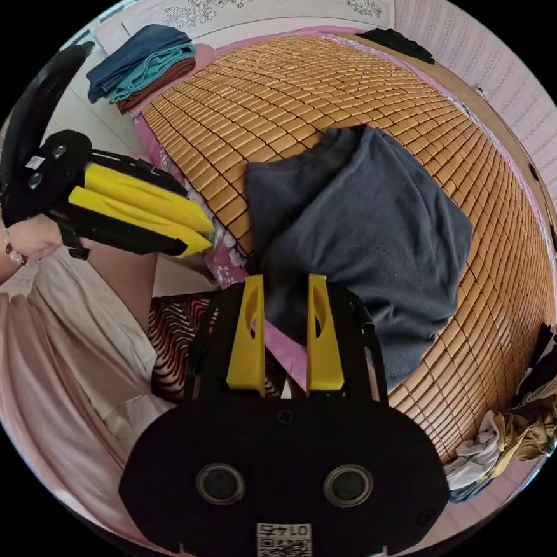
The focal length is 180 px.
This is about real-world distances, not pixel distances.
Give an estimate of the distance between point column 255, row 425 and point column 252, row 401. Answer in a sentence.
Going straight from point column 255, row 425 to point column 252, row 401 covers 0.3 inches.
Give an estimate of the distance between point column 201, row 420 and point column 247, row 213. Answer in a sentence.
Going straight from point column 201, row 420 to point column 247, row 213 covers 6.8 inches.
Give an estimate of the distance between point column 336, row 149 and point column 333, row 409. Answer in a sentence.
Going straight from point column 336, row 149 to point column 333, row 409 covers 9.2 inches.
